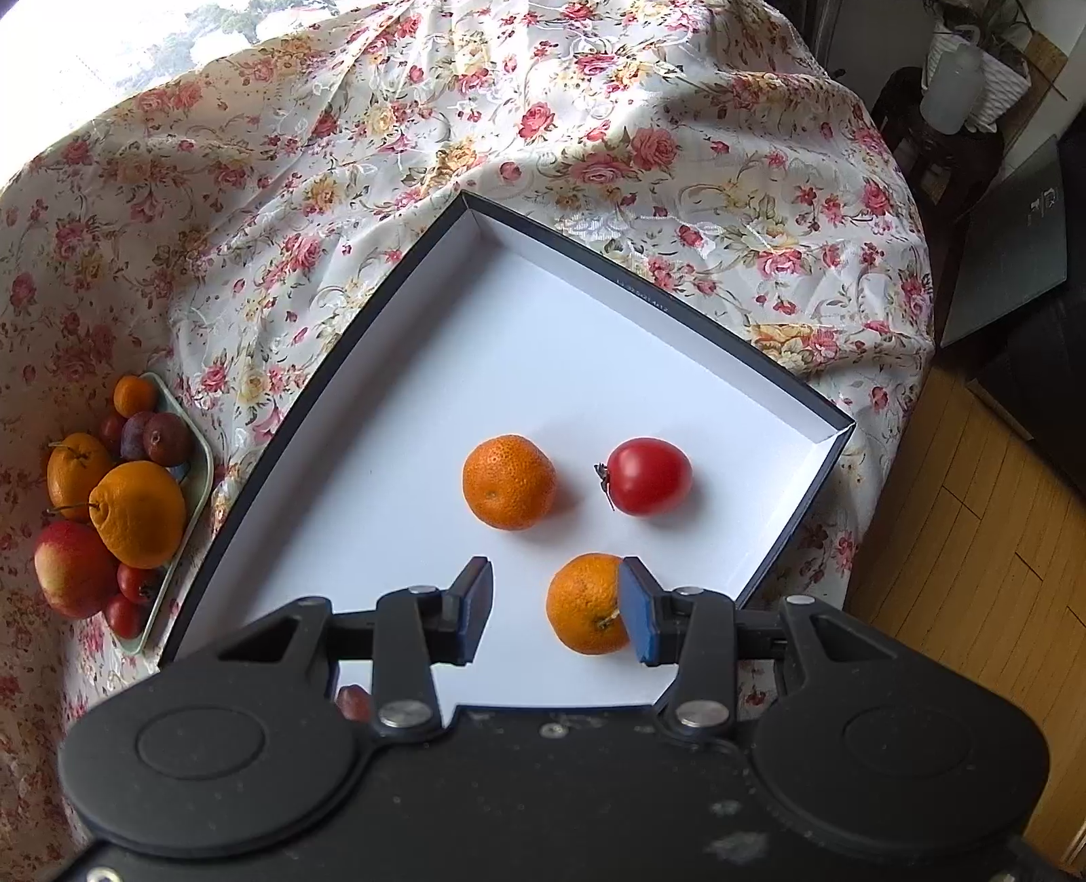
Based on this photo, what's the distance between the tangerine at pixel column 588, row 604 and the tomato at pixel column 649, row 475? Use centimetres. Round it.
6 cm
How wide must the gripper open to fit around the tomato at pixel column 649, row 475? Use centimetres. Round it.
4 cm
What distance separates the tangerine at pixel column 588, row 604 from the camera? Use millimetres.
191 mm
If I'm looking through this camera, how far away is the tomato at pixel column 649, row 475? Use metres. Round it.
0.21 m
